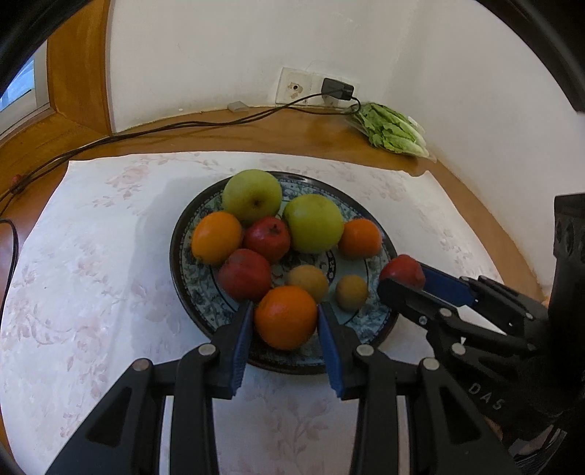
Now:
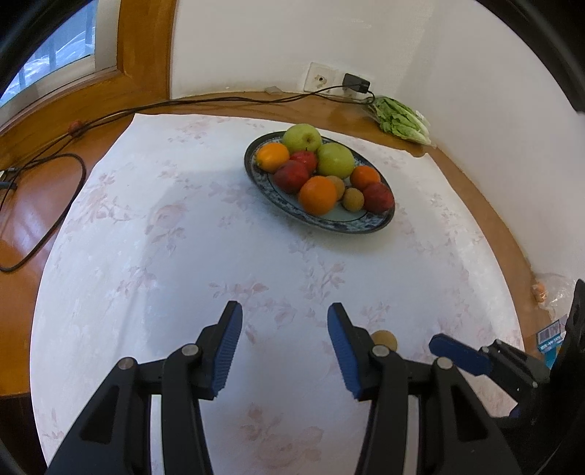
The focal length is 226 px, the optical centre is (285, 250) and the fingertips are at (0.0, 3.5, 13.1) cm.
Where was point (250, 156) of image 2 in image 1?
[185, 234]
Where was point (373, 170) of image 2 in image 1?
[370, 224]
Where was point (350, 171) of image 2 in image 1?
[339, 237]
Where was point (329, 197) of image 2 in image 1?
[305, 315]
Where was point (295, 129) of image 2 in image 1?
[239, 185]
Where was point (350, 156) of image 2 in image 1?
[335, 210]
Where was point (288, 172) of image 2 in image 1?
[236, 275]
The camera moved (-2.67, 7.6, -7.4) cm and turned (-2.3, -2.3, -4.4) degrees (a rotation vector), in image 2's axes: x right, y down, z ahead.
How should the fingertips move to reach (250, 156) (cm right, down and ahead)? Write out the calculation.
Match in image 1: (185, 234)
Lens distortion: too large to triangulate
Depth ~ 22.2 cm
Right of the camera ~ -3.7 cm
Down from the camera ~ -10.0 cm
From the fingertips = (right, down, depth) - fingertips = (-3.7, -10.0, 22.2) - (0.0, 3.5, 13.1) = (-3.7, -13.5, 9.1) cm
If I closed now, would that point be between the fingertips? no
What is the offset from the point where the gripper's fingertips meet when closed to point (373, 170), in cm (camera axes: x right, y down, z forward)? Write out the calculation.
Match in image 1: (370, 224)
Lens distortion: too large to triangulate
Depth ~ 23.2 cm
Right of the camera ~ 10.1 cm
Down from the camera ~ -9.1 cm
From the fingertips = (right, down, depth) - fingertips = (10.1, -9.1, 23.2) - (0.0, 3.5, 13.1) = (10.1, -12.6, 10.1) cm
If I closed now, would that point be between the fingertips? no
